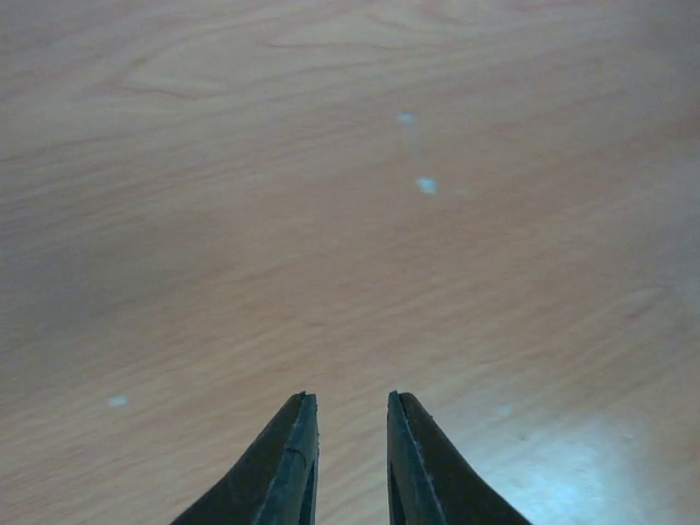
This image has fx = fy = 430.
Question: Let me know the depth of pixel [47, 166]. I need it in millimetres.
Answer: 174

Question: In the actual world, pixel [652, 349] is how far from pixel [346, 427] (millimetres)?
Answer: 155

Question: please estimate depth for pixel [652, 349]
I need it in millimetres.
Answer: 207

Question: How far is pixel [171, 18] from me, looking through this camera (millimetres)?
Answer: 192

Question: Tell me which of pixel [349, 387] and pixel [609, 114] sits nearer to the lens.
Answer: pixel [349, 387]

